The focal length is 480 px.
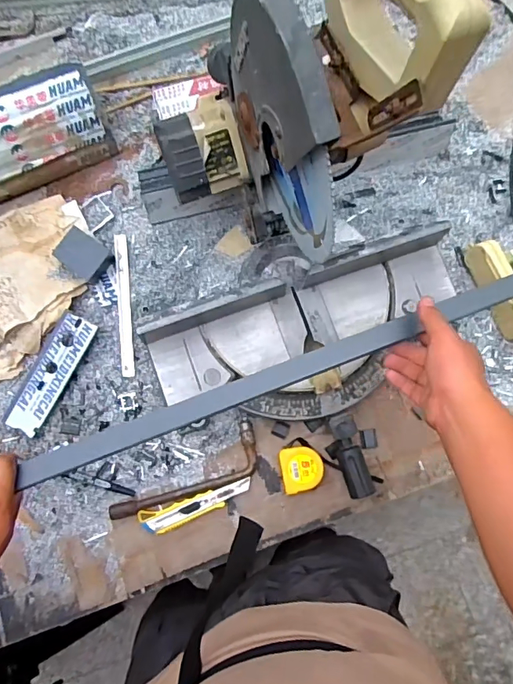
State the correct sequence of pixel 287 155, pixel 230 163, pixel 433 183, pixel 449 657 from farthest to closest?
pixel 449 657 > pixel 433 183 > pixel 230 163 > pixel 287 155

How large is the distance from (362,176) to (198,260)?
0.31 metres

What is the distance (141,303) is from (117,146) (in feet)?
0.93

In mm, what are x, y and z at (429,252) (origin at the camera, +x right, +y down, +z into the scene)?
(266, -135, 757)

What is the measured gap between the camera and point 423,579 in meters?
1.41

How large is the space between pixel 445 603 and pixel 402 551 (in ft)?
0.64

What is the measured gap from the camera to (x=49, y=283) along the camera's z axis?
80.3 centimetres

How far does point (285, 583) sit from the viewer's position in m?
0.67

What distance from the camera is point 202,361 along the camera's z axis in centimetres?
71.7

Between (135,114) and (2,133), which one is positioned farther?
(135,114)

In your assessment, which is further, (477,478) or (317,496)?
(317,496)

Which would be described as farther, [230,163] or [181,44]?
[181,44]

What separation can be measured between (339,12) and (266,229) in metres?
0.28

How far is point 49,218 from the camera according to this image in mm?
829

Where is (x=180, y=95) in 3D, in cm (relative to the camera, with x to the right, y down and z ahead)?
(-12.6, -40.4, 83.0)

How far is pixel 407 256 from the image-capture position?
0.76 metres

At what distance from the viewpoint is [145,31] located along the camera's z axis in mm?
907

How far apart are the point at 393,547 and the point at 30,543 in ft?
3.56

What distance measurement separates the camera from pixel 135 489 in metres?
0.75

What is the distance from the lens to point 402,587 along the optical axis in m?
1.40

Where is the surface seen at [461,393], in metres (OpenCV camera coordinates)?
(0.201, 0.052, 0.470)

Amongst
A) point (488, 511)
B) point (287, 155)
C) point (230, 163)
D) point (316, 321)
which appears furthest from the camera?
point (316, 321)

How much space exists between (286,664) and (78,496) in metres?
0.50
